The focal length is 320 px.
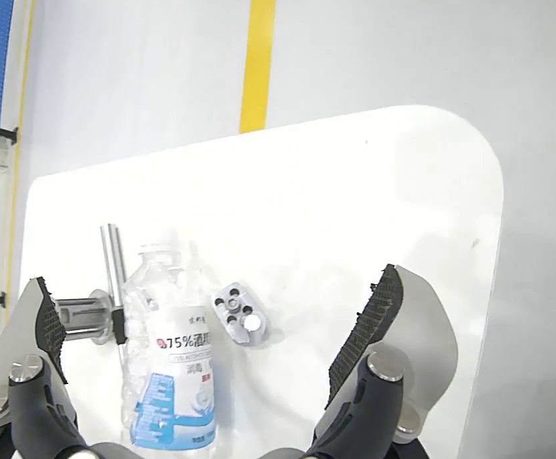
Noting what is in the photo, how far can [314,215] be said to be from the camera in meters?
0.205

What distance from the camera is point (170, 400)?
0.585 feet

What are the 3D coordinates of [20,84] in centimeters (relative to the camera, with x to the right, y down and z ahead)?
(-215.6, -125.9, 231.9)

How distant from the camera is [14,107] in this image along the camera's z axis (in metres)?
2.290

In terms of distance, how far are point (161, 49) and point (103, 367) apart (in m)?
1.467

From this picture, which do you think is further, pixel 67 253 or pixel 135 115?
pixel 135 115

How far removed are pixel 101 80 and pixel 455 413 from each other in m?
2.023

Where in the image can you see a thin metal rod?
[112,278]

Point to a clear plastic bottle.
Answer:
[171, 351]

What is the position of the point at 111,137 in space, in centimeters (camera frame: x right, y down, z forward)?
(-86.3, -48.6, 153.1)

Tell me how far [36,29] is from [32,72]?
35.3 cm

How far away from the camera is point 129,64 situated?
58.66 inches

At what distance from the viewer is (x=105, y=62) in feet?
5.315

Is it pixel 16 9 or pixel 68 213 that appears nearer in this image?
pixel 68 213

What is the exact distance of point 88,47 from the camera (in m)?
1.726

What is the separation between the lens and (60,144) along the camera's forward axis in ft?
6.076

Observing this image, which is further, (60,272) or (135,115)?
(135,115)

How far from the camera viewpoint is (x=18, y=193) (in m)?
2.190

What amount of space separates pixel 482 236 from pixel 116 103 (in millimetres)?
1779

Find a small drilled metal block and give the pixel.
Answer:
(241,316)
